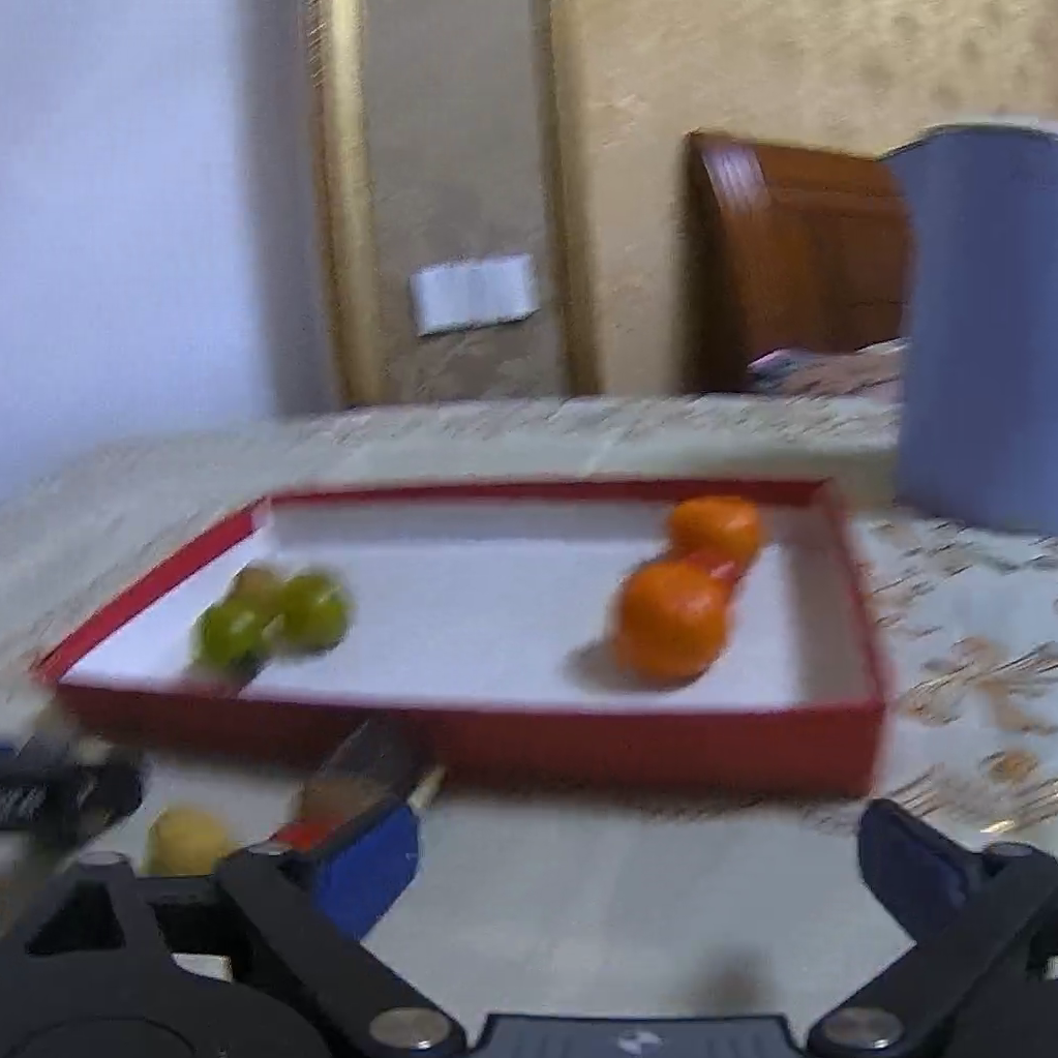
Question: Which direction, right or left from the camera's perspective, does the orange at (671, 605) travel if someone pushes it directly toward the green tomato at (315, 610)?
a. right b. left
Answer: b

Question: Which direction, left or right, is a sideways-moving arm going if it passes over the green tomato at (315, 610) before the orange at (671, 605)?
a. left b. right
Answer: b

